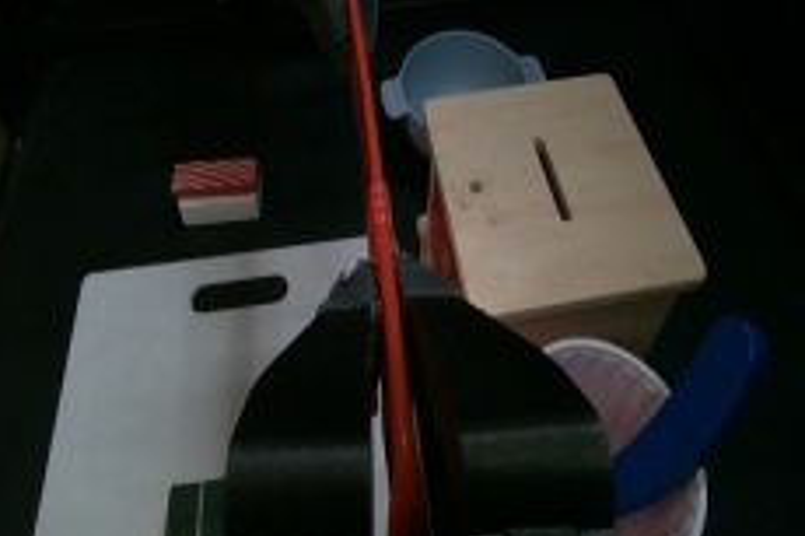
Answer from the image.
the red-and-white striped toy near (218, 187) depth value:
49.3 centimetres.
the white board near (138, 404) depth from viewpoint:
41.4 centimetres.
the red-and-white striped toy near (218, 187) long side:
7.5 centimetres.
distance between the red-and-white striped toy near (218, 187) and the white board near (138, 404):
15.5 centimetres.
